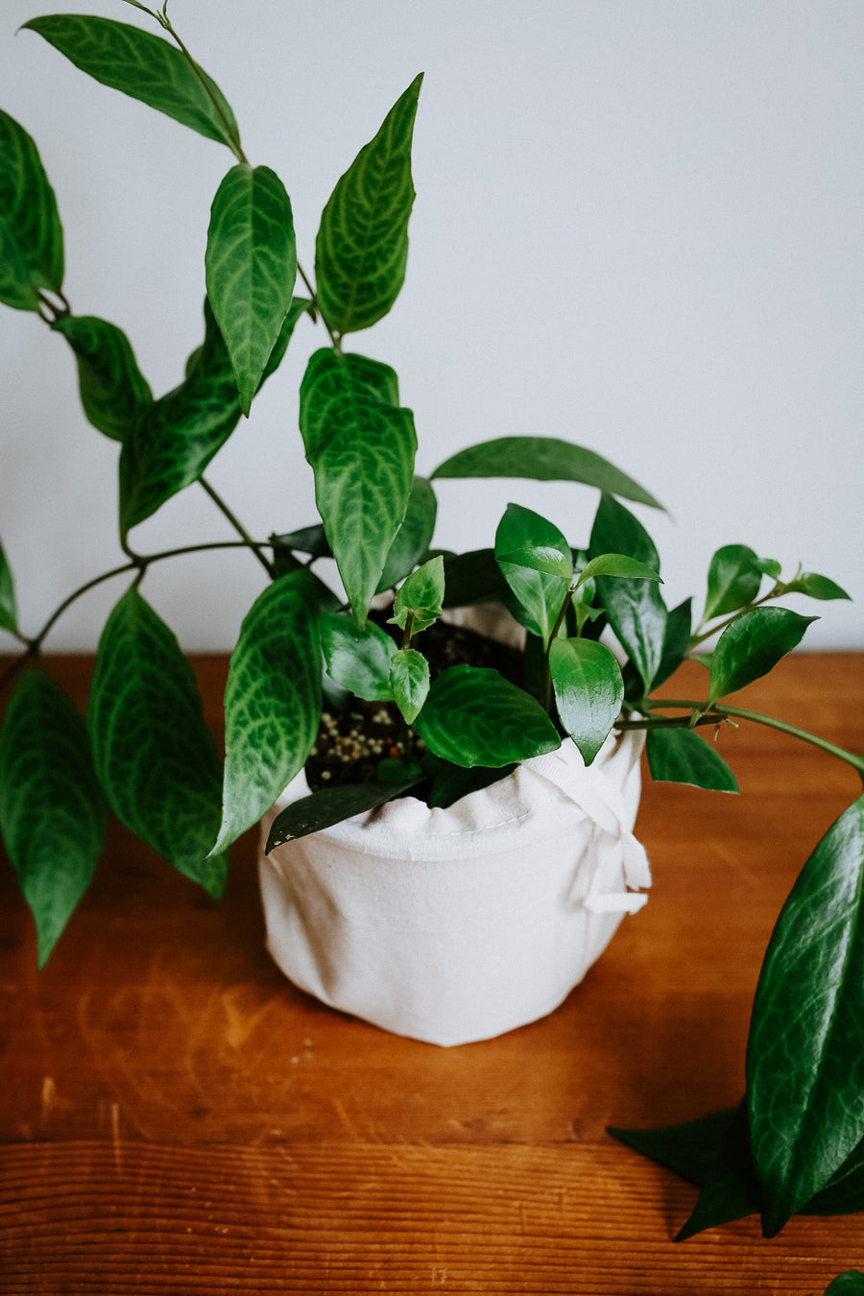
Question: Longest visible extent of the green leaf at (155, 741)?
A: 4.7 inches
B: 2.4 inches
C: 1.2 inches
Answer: A

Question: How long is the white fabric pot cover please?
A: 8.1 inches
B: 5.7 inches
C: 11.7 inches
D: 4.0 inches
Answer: B

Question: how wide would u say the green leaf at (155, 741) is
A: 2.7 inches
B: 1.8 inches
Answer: B

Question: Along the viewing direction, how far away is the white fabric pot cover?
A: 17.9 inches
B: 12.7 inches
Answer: A

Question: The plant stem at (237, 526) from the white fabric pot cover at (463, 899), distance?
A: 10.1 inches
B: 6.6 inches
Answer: B

